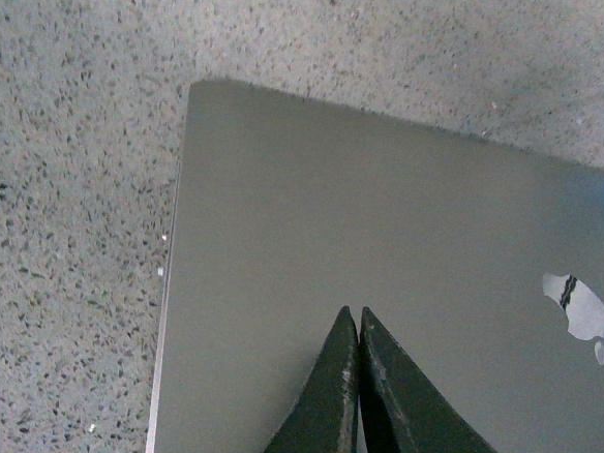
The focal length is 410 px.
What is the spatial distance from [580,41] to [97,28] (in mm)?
295

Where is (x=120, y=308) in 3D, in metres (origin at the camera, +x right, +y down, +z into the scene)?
(-0.069, 0.031, 0.158)

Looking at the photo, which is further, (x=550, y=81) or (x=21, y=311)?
(x=550, y=81)

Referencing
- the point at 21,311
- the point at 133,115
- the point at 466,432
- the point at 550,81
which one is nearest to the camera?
the point at 466,432

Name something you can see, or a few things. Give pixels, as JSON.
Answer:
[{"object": "apple logo", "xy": [580, 312]}]

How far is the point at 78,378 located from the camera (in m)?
0.15

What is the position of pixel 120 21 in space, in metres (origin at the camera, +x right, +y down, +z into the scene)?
(-0.074, -0.084, 0.171)

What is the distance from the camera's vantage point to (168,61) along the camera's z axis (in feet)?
0.58

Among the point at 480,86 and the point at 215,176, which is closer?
the point at 215,176

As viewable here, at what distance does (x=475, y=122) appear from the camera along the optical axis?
23.5 cm

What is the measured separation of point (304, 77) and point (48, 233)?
129 mm

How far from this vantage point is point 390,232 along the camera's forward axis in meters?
0.19

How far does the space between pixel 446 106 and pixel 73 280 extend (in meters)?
0.20

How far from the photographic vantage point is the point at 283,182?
0.18 meters

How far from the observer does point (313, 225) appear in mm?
179

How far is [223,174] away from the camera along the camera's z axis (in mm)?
173

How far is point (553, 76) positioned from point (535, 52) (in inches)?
0.80

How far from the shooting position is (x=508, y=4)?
0.25 m
